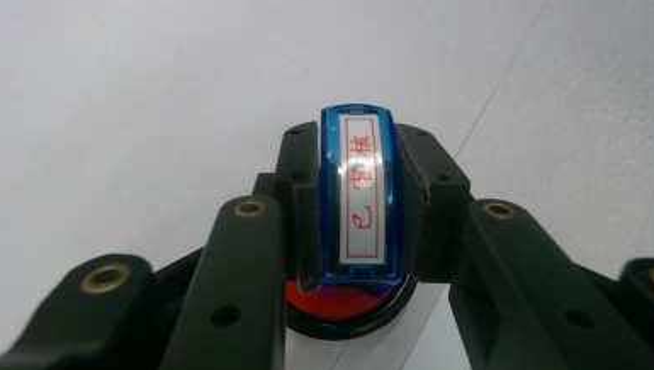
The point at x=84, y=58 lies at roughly 18.0 cm from the camera.
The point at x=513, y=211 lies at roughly 7.7 cm from the camera.
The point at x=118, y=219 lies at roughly 14.9 cm from the camera.
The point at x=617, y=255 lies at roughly 16.4 cm from the camera.
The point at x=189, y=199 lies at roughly 15.6 cm from the camera.
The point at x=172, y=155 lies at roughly 16.3 cm from the camera.
